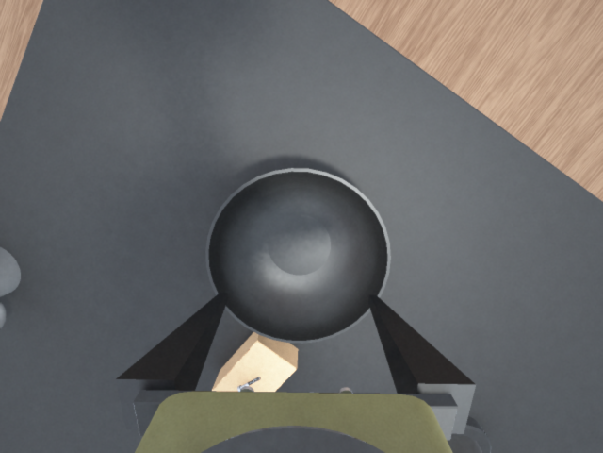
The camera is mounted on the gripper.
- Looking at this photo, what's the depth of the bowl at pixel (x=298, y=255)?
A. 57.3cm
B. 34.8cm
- B
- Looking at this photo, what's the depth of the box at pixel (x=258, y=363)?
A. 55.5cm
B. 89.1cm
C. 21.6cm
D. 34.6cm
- D
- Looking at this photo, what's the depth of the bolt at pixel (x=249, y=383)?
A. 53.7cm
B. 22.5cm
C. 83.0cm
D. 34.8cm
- D
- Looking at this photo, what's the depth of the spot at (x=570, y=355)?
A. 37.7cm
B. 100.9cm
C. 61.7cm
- A
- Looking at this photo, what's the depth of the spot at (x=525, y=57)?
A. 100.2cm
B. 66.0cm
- A
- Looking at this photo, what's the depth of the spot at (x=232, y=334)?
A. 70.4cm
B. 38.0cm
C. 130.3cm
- B
